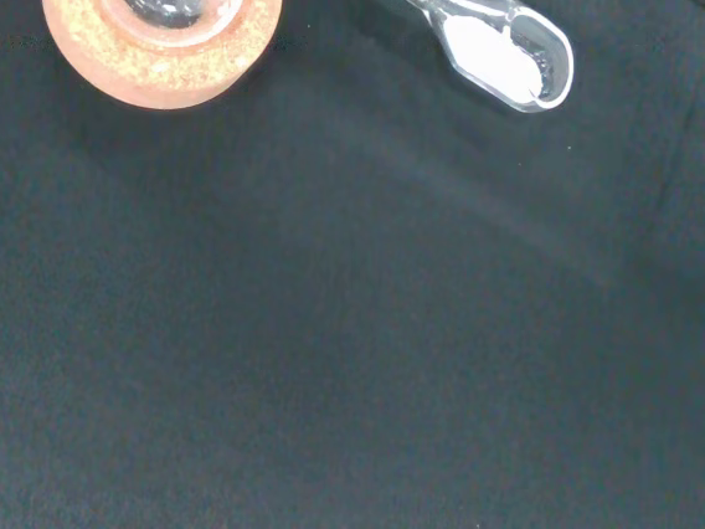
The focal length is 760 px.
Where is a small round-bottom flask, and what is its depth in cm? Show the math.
Location: (160, 16)
Opposite edges: (47, 21), (277, 21)
Apparent size = 277 - 47 = 230 px
Real size ≈ 7.6 cm
Distance from the camera = focal length · real size / apparent size = 760 · 7.6 / 230 = 25.1 cm
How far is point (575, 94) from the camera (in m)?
0.341
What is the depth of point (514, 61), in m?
0.317
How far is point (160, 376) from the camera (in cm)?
27.0
